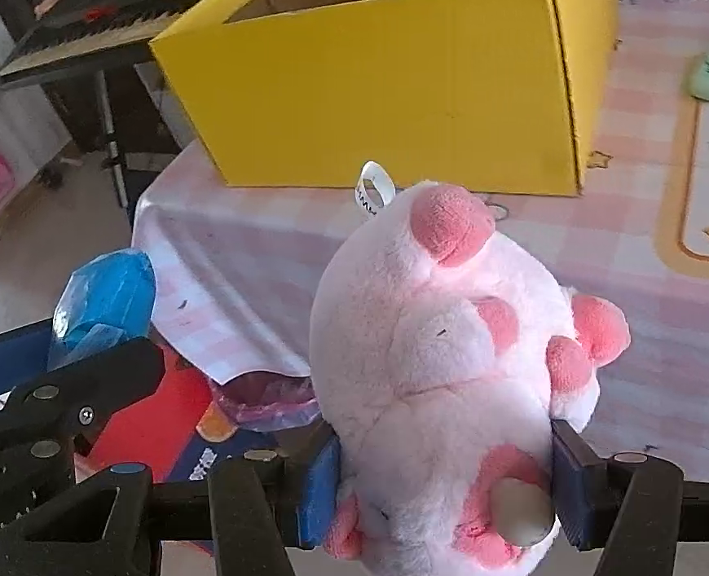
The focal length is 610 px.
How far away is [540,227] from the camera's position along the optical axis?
0.954 feet

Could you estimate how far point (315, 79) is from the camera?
0.999ft

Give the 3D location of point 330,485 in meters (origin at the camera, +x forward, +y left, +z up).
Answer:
(0.113, 0.005, -0.038)

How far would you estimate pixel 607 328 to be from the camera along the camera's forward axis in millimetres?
136

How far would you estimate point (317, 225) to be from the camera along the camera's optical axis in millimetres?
352

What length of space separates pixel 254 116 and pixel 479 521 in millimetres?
289

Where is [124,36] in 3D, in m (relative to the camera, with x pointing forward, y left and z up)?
(0.817, 0.357, 0.372)

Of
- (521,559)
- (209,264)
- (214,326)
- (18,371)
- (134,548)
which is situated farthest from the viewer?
(214,326)

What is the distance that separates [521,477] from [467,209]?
56 mm

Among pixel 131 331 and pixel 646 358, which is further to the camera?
pixel 646 358

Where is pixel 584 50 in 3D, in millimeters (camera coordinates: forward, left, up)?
(285, -117, 126)

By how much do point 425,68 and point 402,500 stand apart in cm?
21.6

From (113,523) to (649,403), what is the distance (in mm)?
298

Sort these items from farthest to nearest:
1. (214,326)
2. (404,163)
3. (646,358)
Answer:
(214,326), (404,163), (646,358)

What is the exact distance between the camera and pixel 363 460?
0.395 ft

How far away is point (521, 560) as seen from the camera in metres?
0.114

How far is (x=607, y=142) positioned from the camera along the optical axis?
0.318 meters

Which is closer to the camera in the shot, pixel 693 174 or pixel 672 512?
pixel 672 512

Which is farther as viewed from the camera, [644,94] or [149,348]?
[644,94]

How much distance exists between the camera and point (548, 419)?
0.120m

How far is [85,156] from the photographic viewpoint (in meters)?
2.487

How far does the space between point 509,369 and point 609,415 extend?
0.810ft

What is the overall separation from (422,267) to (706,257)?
18.6 cm
